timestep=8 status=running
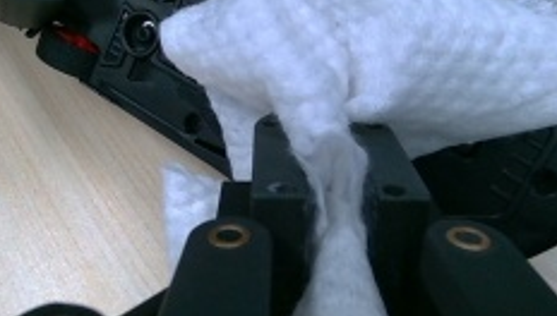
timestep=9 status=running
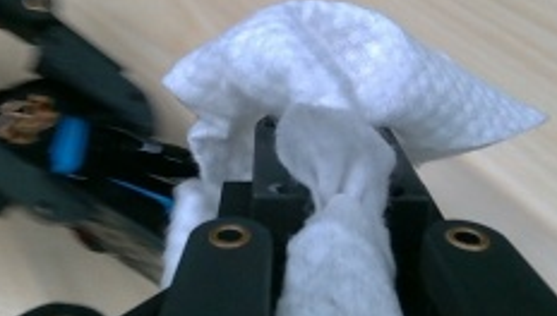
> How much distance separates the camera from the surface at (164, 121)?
219 millimetres.
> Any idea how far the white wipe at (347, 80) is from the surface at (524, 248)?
113 millimetres.
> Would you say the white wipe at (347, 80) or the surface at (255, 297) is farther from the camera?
The white wipe at (347, 80).
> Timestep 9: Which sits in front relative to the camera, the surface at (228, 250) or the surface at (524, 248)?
The surface at (228, 250).
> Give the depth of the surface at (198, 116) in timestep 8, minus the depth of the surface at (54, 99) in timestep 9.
-25 millimetres.
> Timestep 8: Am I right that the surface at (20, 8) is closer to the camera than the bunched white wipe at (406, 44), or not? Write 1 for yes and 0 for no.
0
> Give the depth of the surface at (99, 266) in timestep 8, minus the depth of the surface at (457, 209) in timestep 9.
-48 millimetres.
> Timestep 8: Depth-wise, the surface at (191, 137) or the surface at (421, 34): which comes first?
The surface at (421, 34).
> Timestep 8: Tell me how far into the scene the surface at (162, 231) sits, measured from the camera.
138 millimetres.
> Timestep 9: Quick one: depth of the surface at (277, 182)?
82 millimetres.
